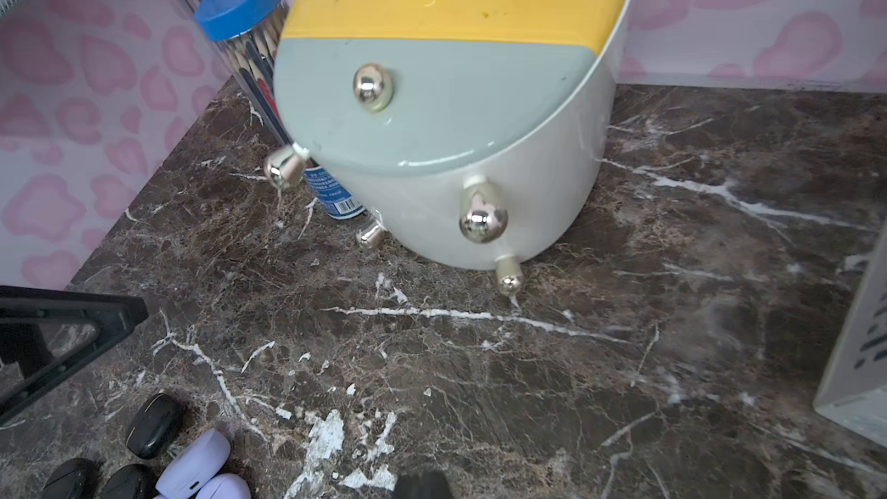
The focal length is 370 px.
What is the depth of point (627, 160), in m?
0.360
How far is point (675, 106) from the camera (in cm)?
37.2
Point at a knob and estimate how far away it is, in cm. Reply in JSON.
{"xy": [482, 209], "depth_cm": 18.8}
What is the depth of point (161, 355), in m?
0.413
